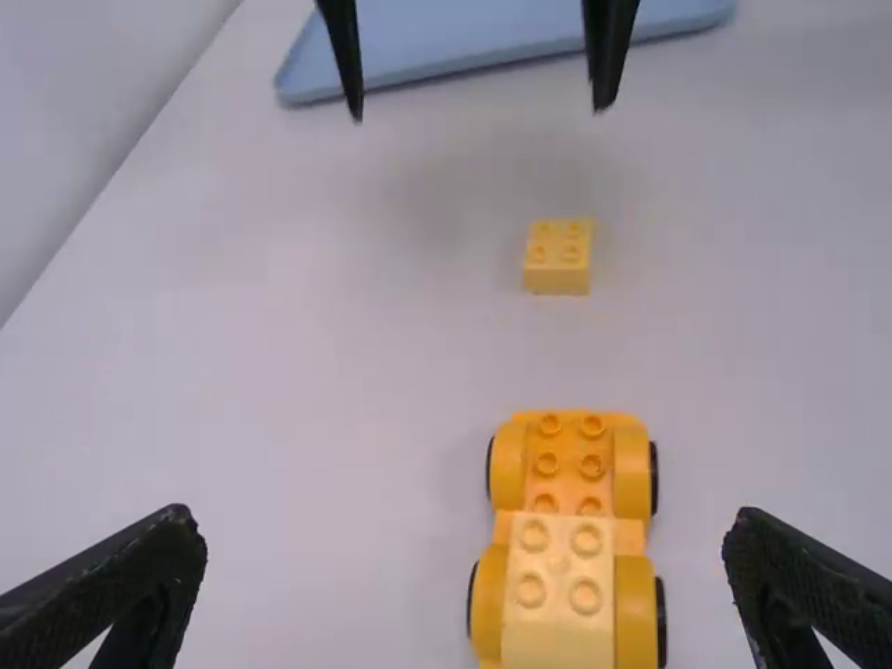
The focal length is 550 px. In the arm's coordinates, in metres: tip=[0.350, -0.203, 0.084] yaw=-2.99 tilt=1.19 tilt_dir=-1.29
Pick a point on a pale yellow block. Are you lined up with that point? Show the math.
Pale yellow block: pixel (558, 613)
Going straight down, the gripper lands at: (544, 639)
Error right in the picture ≈ 0.005 m
Error up in the picture ≈ 0.006 m
Picture right, in the arm's axes = (cos(yaw), sin(yaw)) = (cos(-2.99), sin(-2.99)) = (-0.989, -0.151)
Picture up, in the arm's axes = (-sin(yaw), cos(yaw)) = (0.151, -0.989)
Move = error right × picture right + error up × picture up = 0.005 × (-0.989, -0.151) + 0.006 × (0.151, -0.989) = (-0.004, -0.007) m
Goal = tip + move = (0.350, -0.203) + (-0.004, -0.007) = (0.346, -0.210) m
Distance to move = √((-0.004)² + (-0.007)²) = 0.008 m
Lined up (within 0.02 m)? 0.008 < 0.02, so yes
